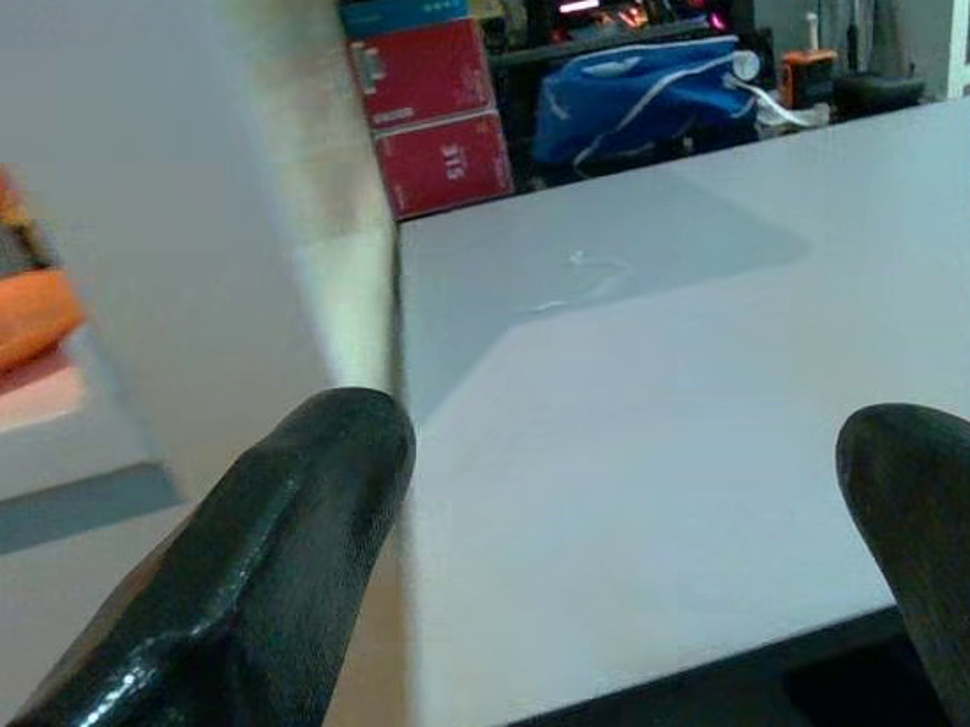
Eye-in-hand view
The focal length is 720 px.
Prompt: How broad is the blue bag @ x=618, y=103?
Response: Close to 13.4 cm.

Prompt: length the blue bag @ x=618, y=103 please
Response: 26.8 cm or so.

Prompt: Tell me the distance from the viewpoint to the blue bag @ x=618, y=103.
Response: Maybe 92.9 cm.

